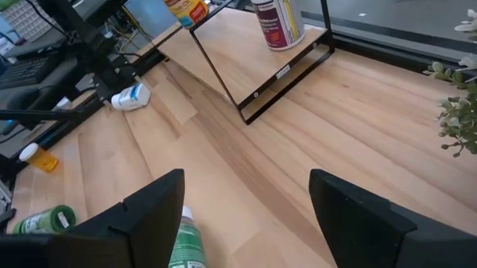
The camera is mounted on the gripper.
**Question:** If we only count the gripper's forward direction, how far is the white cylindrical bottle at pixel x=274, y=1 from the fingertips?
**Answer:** Still 31.6 cm.

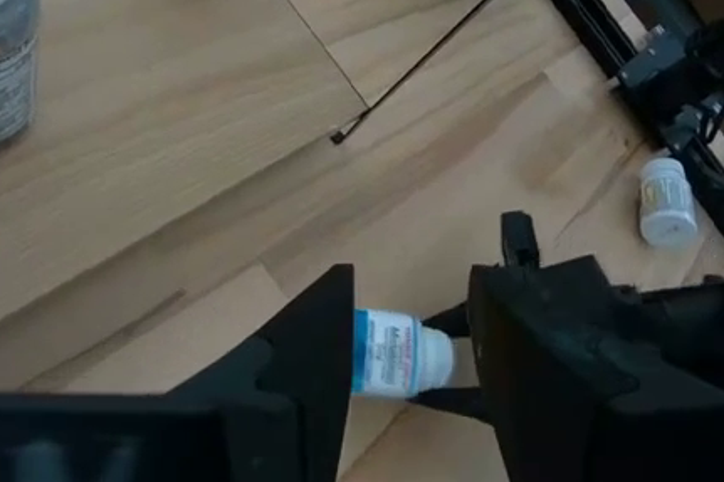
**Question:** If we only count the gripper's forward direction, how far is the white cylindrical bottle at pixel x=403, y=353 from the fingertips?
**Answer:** Still 16.8 cm.

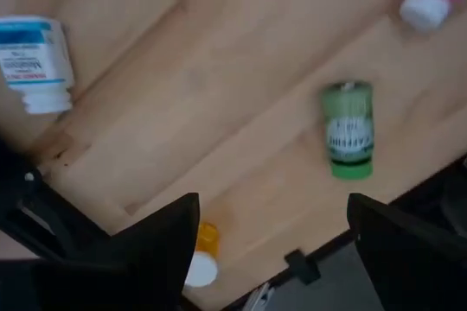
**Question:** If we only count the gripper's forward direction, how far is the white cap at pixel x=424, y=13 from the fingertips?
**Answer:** Still 17.8 cm.

